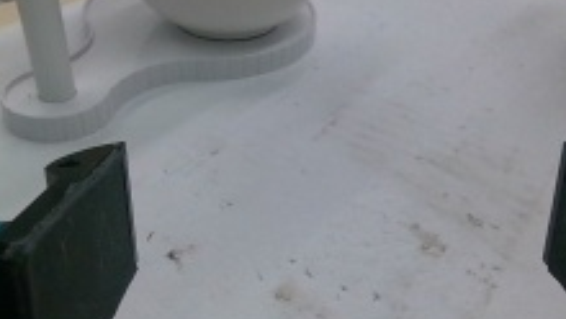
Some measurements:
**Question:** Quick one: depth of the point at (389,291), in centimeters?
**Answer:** approx. 23.6 centimeters

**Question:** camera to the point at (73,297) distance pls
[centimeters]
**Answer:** approx. 7.9 centimeters

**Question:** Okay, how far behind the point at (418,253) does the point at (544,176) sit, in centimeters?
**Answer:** approx. 5.3 centimeters

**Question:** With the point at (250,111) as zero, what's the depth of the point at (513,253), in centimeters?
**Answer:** approx. -7.9 centimeters

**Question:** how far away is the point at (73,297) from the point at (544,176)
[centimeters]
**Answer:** approx. 28.9 centimeters

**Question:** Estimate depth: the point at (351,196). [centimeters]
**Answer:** approx. 28.4 centimeters

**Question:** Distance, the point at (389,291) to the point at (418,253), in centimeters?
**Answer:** approx. 2.9 centimeters

